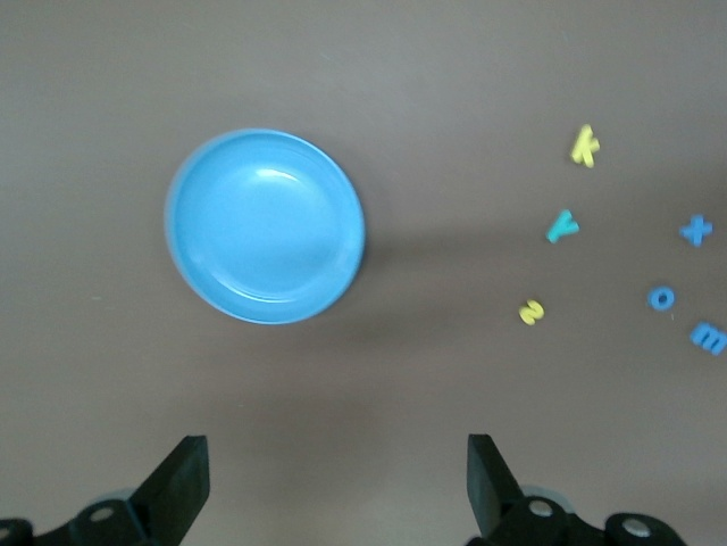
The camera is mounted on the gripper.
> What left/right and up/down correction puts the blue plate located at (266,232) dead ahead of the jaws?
96mm left / 83mm up
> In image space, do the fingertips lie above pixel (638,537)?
yes
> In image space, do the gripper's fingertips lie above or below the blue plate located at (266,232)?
below
